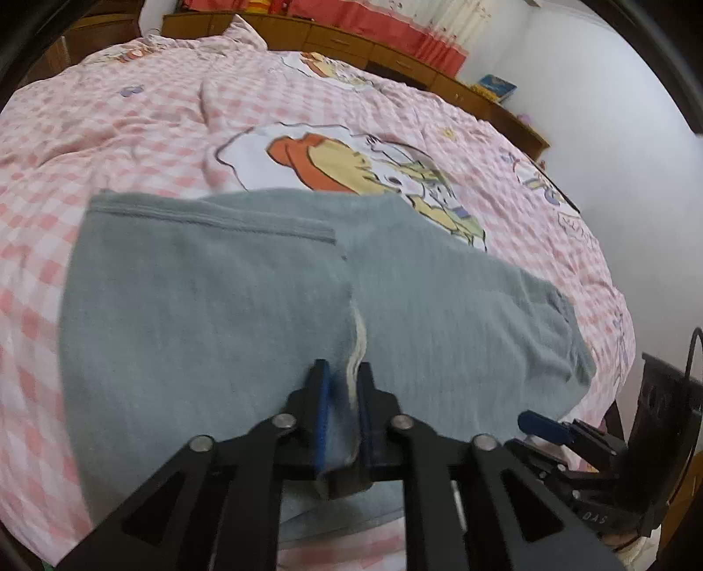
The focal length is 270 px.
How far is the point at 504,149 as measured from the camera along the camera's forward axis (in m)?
0.630

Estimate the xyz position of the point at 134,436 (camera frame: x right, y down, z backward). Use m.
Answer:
(-0.077, 0.051, -0.068)

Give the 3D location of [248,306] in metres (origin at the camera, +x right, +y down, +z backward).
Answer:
(-0.040, 0.003, -0.112)

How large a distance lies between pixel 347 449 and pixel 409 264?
0.394ft

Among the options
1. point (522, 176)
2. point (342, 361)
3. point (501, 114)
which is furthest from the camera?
point (501, 114)

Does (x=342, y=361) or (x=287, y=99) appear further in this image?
(x=287, y=99)

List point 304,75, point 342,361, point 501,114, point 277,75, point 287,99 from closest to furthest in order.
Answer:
point 342,361 → point 287,99 → point 277,75 → point 304,75 → point 501,114

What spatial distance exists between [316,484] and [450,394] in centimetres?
9.8

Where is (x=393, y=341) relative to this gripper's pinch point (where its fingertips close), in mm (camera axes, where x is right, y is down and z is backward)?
(29, -12, -16)

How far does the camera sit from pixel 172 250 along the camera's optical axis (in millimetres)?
99

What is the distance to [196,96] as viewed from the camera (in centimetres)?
27.5

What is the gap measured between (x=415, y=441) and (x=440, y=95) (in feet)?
8.589

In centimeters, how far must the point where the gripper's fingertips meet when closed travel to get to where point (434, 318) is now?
7.3

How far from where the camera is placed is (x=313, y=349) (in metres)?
0.120

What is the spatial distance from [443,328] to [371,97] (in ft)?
1.891

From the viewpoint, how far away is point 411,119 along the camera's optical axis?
1.532 ft

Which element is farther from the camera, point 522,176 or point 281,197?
point 522,176

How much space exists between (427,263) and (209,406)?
6.30 inches

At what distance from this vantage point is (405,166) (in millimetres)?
347

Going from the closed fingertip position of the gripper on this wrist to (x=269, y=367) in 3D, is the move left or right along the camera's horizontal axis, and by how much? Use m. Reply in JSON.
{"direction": "left", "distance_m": 0.030}

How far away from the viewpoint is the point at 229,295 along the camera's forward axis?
0.356 ft

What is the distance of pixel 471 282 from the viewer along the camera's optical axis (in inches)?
7.71

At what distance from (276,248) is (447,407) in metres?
0.135

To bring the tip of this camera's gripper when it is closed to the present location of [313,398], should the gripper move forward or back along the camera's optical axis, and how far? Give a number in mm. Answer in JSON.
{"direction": "back", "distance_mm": 43}

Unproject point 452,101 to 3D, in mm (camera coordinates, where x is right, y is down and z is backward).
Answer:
(987, -1747, -1747)

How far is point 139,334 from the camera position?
8.3 cm

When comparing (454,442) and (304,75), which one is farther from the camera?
(304,75)
